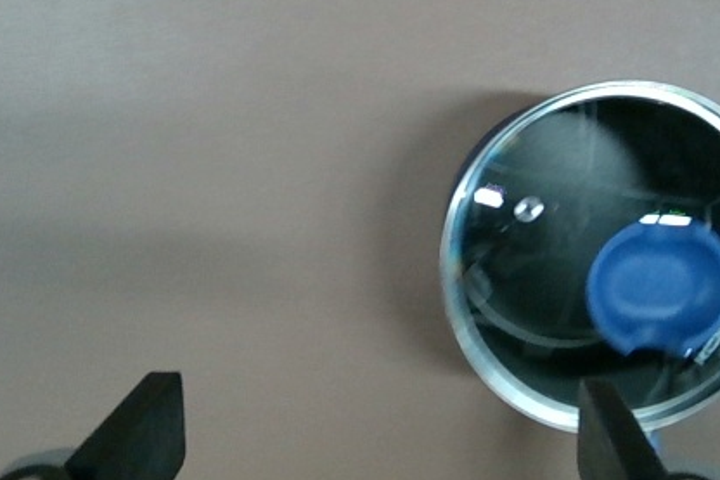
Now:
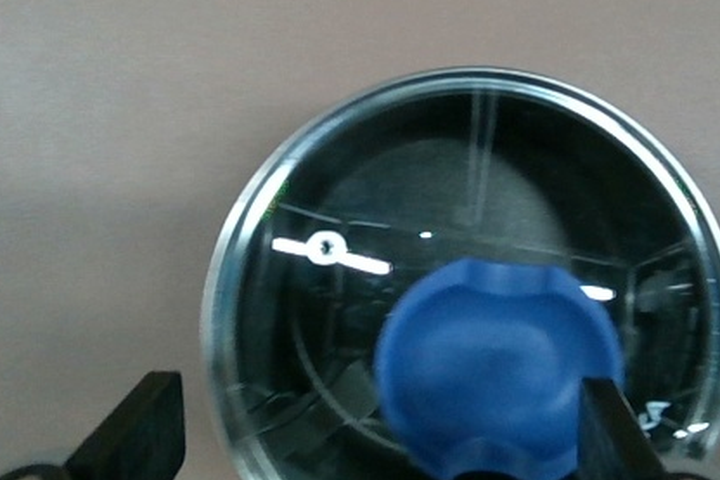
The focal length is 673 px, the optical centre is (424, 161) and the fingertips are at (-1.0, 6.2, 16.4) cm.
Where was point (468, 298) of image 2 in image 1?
[640, 244]
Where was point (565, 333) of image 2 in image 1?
[699, 262]
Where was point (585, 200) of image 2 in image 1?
[669, 156]
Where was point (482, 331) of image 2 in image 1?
[648, 262]
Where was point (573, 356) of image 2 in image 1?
[705, 275]
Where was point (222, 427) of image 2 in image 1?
[459, 316]
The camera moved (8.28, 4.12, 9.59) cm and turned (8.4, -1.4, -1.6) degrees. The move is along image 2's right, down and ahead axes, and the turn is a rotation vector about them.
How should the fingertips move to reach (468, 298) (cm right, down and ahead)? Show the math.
Match in image 1: (640, 244)
Lens distortion: small
Corrected for the turn = (640, 244) rotated by (-8.4, 1.4, 1.6) degrees = (661, 354)
Shift in x = 661 - 468 = 193 px
Pixels from centre = 661 - 424 = 237 px
Depth = (focal length · move right - pixels from centre · move ahead) / shift = (673 · 8.28 - 237 · 9.59) / 193 = (5572.44 - 2272.83) / 193 = 3299.61 / 193 = 17.1 cm
Right of the camera = (x - centre x) · depth / focal length = (468 - 424) · 17.1 / 673 = 1.1 cm
Down from the camera = (y - centre y) · depth / focal length = (298 - 161) · 17.1 / 673 = 3.5 cm
Offset = (right, down, depth) - fingertips = (1.1, 3.5, 17.1) - (-1.0, 6.2, 16.4) = (2.1, -2.7, 0.7) cm
Between the fingers? no
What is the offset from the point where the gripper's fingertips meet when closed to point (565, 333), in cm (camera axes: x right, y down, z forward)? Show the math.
Match in image 1: (699, 262)
Lens distortion: small
Corrected for the turn = (699, 262) rotated by (-8.4, 1.4, 1.6) degrees = (724, 376)
Shift in x = 724 - 565 = 159 px
Pixels from centre = 724 - 424 = 300 px
Depth = (focal length · move right - pixels from centre · move ahead) / shift = (673 · 8.28 - 300 · 9.59) / 159 = (5572.44 - 2877) / 159 = 2695.44 / 159 = 17.0 cm
Right of the camera = (x - centre x) · depth / focal length = (565 - 424) · 17.0 / 673 = 3.6 cm
Down from the camera = (y - centre y) · depth / focal length = (333 - 161) · 17.0 / 673 = 4.3 cm
Offset = (right, down, depth) - fingertips = (3.6, 4.3, 17.0) - (-1.0, 6.2, 16.4) = (4.6, -1.9, 0.6) cm
Between the fingers? maybe
